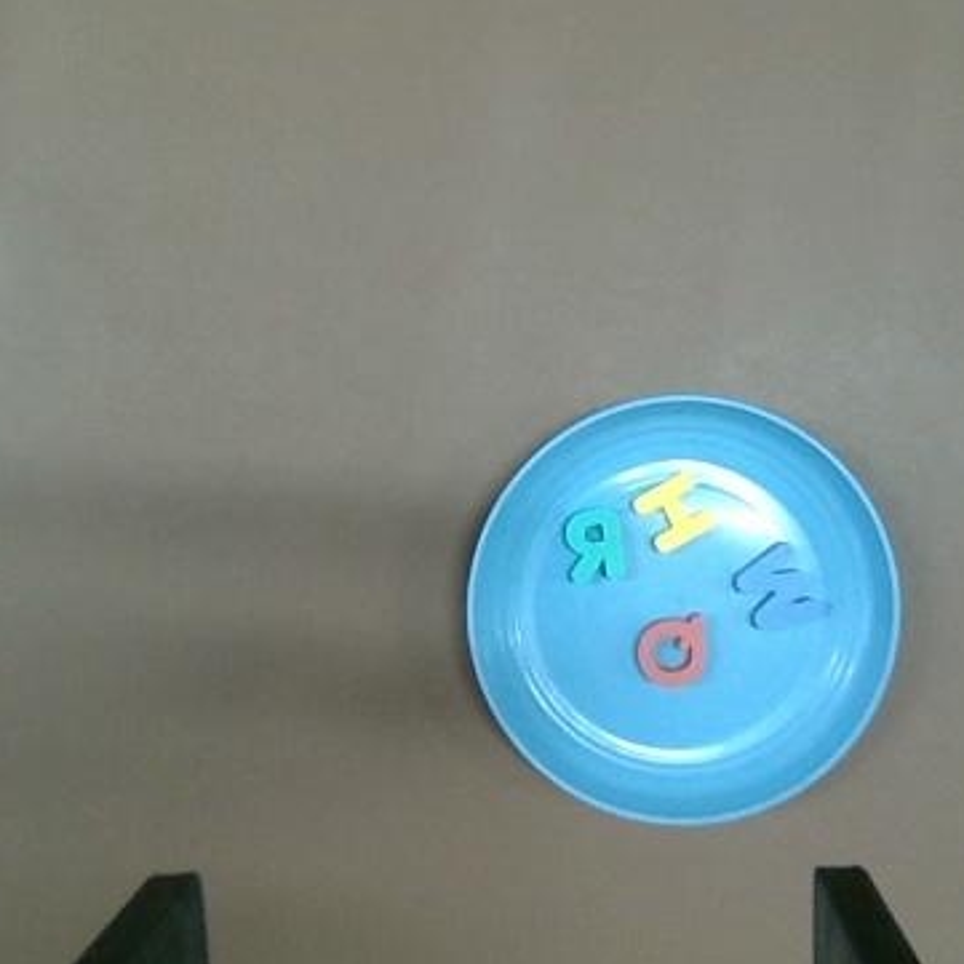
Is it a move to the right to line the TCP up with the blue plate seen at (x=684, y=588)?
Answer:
yep
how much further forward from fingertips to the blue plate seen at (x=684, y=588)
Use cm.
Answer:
33.2
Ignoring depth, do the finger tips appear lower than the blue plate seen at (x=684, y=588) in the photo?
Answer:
yep
